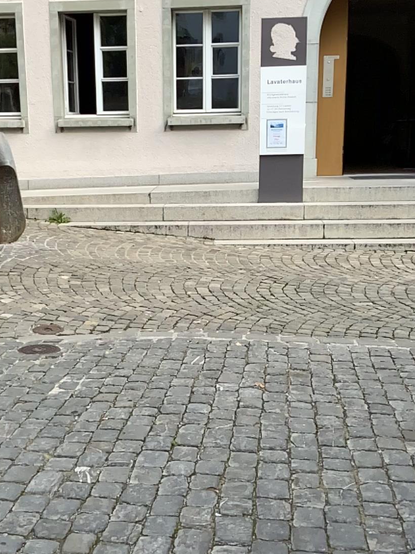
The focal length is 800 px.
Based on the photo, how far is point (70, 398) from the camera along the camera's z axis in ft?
13.1

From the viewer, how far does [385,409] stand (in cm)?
396

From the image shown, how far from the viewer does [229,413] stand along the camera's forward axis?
3.82 m

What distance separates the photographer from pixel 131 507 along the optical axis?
2817 millimetres

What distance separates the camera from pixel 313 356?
479 centimetres

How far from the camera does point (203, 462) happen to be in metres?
3.23

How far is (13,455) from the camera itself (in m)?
3.24

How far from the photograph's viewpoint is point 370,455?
339cm
